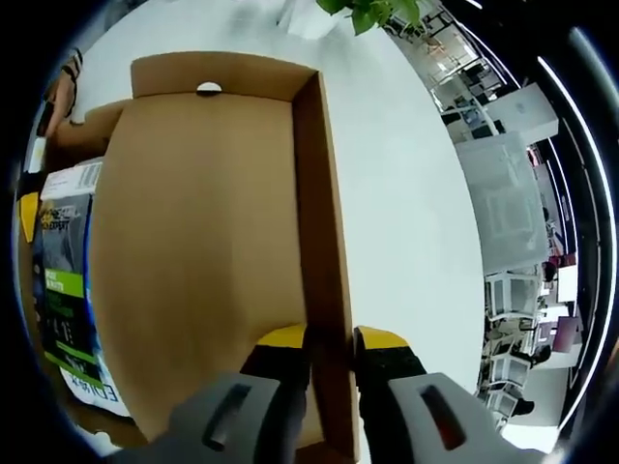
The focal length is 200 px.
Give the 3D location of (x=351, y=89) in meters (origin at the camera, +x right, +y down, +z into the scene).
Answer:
(0.054, -0.289, 0.322)

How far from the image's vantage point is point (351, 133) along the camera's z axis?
293 mm

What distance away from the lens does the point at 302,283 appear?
126 mm

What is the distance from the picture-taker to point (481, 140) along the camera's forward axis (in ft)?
1.56

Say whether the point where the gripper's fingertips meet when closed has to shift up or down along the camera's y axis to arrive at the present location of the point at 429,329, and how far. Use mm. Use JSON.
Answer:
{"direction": "down", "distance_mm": 115}

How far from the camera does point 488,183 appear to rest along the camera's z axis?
1.582 ft

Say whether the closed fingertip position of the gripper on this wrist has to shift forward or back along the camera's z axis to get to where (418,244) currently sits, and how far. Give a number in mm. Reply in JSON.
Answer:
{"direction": "forward", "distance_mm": 195}

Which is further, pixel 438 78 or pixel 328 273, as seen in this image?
pixel 438 78

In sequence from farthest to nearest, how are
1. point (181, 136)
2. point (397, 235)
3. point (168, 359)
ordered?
point (397, 235) → point (181, 136) → point (168, 359)

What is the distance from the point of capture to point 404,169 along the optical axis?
34.1 cm

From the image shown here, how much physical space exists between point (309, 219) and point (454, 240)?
1.338 feet

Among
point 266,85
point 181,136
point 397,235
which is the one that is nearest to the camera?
point 181,136

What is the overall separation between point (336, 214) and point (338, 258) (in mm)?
23

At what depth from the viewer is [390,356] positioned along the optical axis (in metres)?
0.07

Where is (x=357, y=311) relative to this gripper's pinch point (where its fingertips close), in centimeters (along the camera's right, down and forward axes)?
(3.1, 3.9, 11.6)

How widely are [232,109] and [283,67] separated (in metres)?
0.05

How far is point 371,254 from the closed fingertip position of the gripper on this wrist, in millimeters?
154

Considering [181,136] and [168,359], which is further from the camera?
[181,136]

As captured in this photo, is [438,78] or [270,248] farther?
[438,78]

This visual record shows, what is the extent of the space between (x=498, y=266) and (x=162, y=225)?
760 mm

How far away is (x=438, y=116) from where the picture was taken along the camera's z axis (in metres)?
0.52

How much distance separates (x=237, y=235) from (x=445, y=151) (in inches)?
22.98

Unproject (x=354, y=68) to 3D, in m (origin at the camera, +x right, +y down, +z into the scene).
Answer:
(0.071, -0.391, 0.349)

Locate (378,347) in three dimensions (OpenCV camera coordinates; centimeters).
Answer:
(2.5, 5.0, 8.0)

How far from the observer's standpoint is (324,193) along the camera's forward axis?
112 mm

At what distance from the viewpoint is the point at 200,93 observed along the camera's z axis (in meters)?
0.11

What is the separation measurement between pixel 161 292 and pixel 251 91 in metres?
0.16
